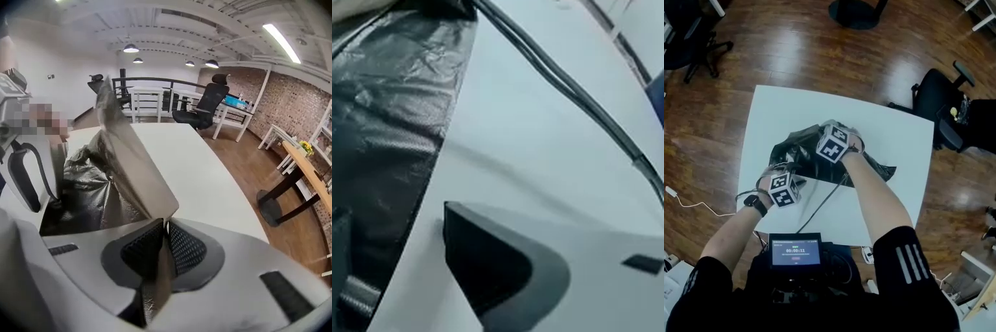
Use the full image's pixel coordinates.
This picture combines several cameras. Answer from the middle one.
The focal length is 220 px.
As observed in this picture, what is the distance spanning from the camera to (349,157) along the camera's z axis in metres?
0.111

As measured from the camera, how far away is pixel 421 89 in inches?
6.15

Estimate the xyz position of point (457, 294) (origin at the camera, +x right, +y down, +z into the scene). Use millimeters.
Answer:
(-15, 67, 114)

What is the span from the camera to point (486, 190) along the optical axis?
146 millimetres

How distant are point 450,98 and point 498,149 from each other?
54mm

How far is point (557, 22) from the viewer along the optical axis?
0.331 metres

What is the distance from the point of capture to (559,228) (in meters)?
0.156

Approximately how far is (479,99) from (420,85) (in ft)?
0.167

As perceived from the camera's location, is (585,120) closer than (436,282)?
No

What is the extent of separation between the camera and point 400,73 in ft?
0.502

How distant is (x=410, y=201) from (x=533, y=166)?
0.298ft

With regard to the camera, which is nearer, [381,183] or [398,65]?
[381,183]

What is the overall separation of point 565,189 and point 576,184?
0.012m

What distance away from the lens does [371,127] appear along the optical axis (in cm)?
12.5

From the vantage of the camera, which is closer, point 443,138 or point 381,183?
point 381,183

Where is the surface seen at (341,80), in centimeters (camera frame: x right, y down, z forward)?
(-11.5, -6.1, 12.5)

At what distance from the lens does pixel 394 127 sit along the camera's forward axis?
13.3 centimetres
